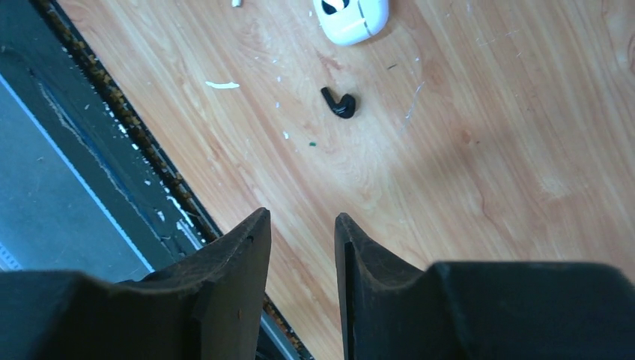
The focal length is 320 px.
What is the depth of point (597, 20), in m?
0.177
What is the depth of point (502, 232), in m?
0.242
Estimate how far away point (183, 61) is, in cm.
28.6
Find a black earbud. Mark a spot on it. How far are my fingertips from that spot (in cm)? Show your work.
Where the fingertips would meet: pixel (301, 217), depth: about 14.9 cm
Black earbud: pixel (342, 108), depth: about 23.8 cm
Forward = object depth - fingertip depth = 23.8 - 14.9 = 8.9 cm
Right of the fingertips: about 2.7 cm
Down from the fingertips: about -6.9 cm
Distance = sqrt(forward^2 + right^2 + down^2) = sqrt(8.9^2 + 2.7^2 + (-6.9)^2) = 11.6 cm
